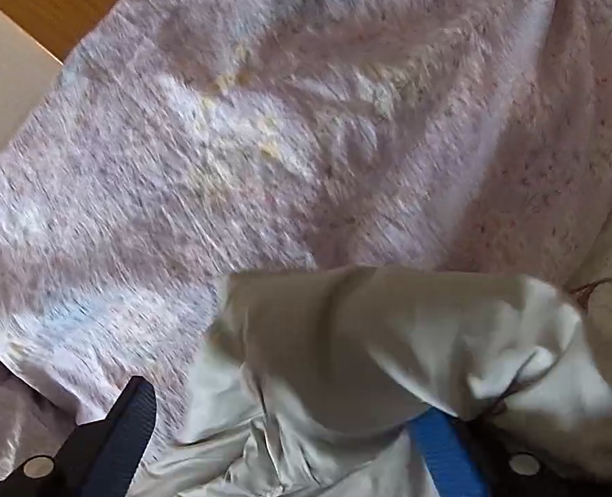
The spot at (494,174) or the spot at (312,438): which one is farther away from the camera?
spot at (494,174)
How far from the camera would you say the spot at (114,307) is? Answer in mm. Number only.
222
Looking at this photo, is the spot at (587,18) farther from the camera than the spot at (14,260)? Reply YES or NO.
NO
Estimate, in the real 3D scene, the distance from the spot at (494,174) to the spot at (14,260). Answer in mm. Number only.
313
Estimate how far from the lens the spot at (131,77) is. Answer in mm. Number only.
217
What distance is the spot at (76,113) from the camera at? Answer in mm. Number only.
228
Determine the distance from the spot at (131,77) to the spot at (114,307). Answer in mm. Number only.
134
